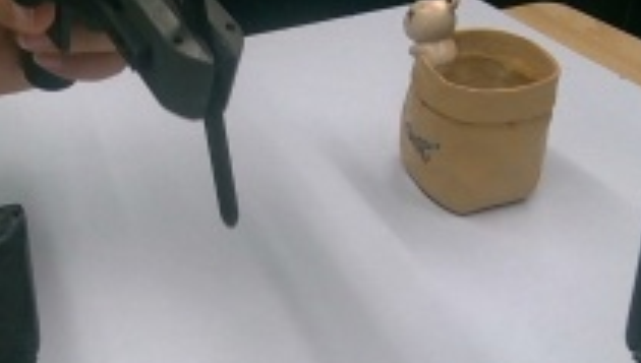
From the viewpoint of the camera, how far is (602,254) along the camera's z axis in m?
0.341

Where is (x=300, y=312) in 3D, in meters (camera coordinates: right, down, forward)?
(-0.010, 0.061, 0.307)

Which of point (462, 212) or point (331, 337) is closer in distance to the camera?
point (331, 337)

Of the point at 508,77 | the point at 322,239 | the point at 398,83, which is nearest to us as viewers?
the point at 322,239

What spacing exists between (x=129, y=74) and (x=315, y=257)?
263mm

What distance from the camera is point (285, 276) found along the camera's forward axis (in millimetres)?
328

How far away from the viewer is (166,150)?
0.424 meters

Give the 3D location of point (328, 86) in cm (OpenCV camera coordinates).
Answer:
(0.5, -7.0, 49.5)

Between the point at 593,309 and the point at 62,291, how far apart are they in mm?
250

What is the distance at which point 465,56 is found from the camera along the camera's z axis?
383mm

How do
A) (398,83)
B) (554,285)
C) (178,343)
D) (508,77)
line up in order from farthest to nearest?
(398,83) → (508,77) → (554,285) → (178,343)

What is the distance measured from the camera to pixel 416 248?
1.134ft

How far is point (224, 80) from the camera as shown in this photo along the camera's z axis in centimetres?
18.3

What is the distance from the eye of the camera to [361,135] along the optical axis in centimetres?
43.7

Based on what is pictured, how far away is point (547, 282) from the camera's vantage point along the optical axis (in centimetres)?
32.5

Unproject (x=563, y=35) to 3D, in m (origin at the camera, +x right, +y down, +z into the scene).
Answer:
(0.216, -0.131, 0.613)

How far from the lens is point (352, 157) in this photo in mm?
416

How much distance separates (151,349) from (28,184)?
0.163 meters

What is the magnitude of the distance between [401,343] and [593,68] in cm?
31.9

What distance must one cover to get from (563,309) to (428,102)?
11.9 centimetres

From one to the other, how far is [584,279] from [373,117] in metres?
0.183

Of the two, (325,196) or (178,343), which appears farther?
(325,196)

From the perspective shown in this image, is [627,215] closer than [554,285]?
No
